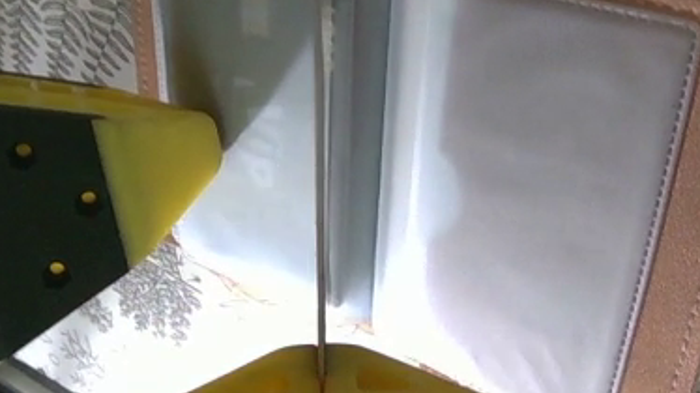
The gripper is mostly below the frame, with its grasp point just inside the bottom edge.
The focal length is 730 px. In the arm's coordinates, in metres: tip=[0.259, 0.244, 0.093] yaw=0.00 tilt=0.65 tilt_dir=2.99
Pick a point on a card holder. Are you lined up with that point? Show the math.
Card holder: at (545, 137)
Where the gripper would land if lowered vertically: (524, 186)
Gap right in the image ≈ 0.004 m
Gap up in the image ≈ 0.011 m
Image right, in the arm's axes = (cos(yaw), sin(yaw)) = (cos(0.00), sin(0.00)) = (1.000, 0.000)
Image up, in the arm's axes = (-sin(yaw), cos(yaw)) = (0.000, 1.000)
Move = gap right · image right + gap up · image up = 0.004 · (1.000, 0.000) + 0.011 · (0.000, 1.000) = (0.004, 0.011) m
New position = tip + move = (0.259, 0.244) + (0.004, 0.011) = (0.263, 0.255) m
Distance to move = √(0.004² + 0.011²) = 0.012 m
Lined up (within 0.02 m)? 0.012 < 0.02, so yes
